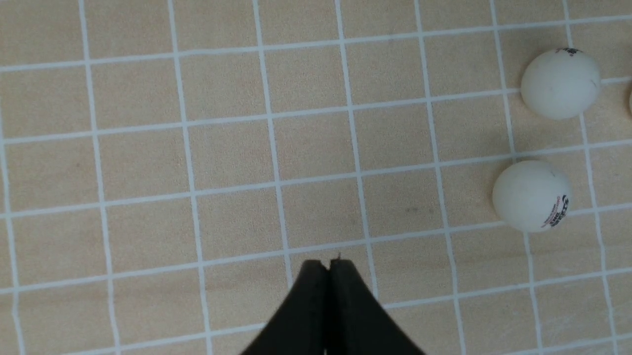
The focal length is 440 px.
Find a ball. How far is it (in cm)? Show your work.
Position in the image: (532, 195)
Edges: (515, 228), (548, 163)
Span in pixels = √((548 − 515)² + (228 − 163)²) = 73 px
Real span ≈ 3.9 cm
Depth = focal length × real span / span in pixels = 440 × 3.9 / 73 = 23.5 cm
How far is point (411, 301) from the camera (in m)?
0.258
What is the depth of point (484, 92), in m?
0.270
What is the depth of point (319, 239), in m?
0.254
